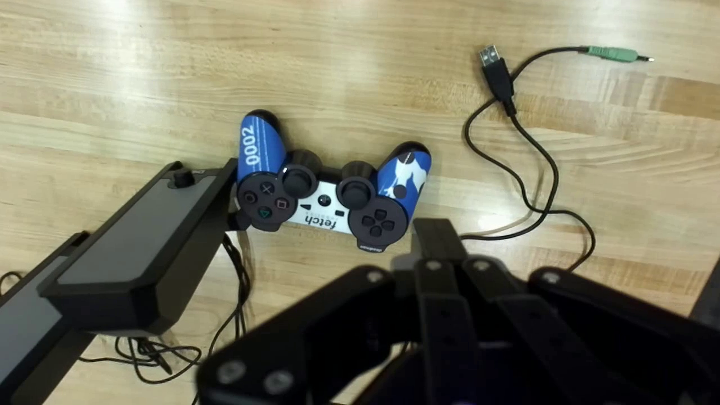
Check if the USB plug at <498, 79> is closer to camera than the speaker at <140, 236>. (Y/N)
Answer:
N
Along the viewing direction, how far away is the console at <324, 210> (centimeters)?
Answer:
The camera is 32.2 centimeters from the console at <324, 210>.
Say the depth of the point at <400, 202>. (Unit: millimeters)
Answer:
That's 311 millimeters.
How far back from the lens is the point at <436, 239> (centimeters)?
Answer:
Its depth is about 14.7 centimeters.
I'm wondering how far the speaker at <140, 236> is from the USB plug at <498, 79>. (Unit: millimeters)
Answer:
Looks like 268 millimeters.
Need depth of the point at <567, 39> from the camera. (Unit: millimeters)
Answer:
308 millimeters from the camera.
